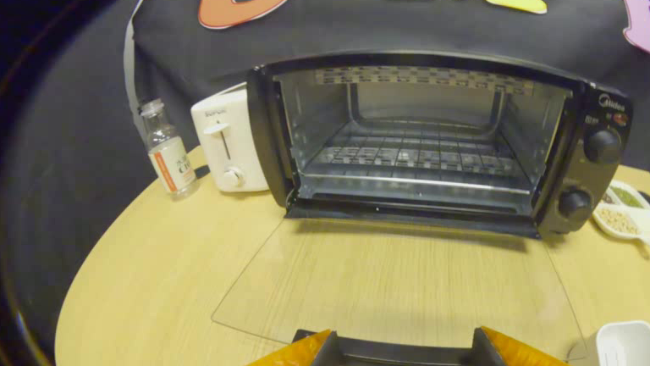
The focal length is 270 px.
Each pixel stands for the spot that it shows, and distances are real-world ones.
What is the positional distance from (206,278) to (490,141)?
0.426 meters

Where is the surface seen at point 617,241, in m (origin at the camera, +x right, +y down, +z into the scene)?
(0.347, 0.064, 0.177)

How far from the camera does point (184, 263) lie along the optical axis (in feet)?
0.939

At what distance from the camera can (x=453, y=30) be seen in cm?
42.5

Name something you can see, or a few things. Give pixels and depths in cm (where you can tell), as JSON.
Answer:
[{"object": "small white dish", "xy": [629, 352]}, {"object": "small clear bottle", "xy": [168, 150]}, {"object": "white toaster", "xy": [228, 141], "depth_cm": 33.4}, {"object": "black toaster oven", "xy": [443, 144], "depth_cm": 34.5}]

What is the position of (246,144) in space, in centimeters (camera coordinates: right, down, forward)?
(-10.1, -5.7, 33.2)

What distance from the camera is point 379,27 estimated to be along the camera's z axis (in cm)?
46.8

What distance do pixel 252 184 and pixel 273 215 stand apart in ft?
0.213

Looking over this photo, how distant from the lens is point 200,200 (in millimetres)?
415

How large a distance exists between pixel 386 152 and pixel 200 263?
27.0cm

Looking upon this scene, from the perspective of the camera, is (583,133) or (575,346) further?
(583,133)

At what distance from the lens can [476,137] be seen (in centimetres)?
36.5

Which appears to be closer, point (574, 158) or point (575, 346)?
point (575, 346)

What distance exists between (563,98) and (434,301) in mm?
229

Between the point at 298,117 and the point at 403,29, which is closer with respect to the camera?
the point at 298,117

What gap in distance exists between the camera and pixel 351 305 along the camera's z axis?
0.660ft

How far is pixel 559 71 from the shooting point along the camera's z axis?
0.139 m

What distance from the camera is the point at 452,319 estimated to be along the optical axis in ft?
0.549
